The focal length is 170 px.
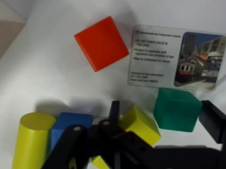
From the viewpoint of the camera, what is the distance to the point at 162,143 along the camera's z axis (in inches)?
7.07

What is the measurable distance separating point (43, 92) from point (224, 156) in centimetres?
14.7

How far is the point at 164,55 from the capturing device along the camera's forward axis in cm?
14.9

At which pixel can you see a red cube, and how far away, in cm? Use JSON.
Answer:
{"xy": [102, 44], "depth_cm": 11.9}

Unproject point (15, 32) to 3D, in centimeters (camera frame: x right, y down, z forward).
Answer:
(-7.6, -4.1, 14.3)

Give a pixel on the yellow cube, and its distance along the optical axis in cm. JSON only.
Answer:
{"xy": [140, 126], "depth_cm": 14.1}

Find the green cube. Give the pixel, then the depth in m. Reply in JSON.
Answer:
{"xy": [177, 110], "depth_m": 0.136}

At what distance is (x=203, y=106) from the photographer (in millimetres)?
146

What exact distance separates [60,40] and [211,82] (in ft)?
0.462

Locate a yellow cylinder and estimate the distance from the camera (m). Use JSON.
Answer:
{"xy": [33, 141], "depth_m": 0.145}

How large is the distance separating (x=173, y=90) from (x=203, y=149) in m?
0.072

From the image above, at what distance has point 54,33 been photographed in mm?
146

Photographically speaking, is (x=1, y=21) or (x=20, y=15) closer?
(x=1, y=21)

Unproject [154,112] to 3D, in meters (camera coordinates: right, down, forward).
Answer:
(0.040, 0.027, 0.162)

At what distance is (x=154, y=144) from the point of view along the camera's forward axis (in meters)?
0.180

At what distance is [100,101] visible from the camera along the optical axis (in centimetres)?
16.5

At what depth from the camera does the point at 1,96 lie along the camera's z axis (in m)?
0.165

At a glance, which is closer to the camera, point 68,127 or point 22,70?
point 68,127

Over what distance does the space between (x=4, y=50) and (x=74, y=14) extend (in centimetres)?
6.6

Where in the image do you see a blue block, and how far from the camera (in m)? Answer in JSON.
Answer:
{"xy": [71, 119], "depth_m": 0.157}

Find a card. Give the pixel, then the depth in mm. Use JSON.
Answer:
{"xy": [176, 57], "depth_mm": 149}

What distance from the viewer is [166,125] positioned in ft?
0.458

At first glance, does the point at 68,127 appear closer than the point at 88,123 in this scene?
Yes
